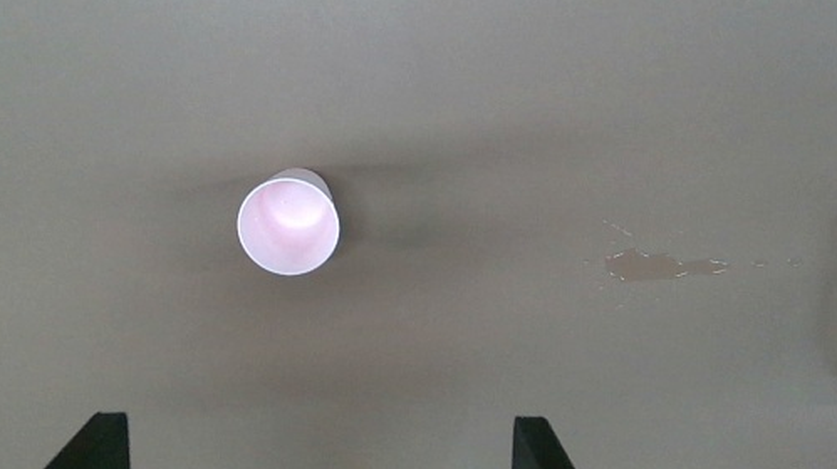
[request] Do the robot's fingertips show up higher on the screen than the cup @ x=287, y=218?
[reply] no
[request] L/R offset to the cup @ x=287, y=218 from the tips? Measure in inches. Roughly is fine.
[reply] 2 inches to the left
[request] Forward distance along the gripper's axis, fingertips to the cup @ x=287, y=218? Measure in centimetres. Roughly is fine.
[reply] 40 centimetres
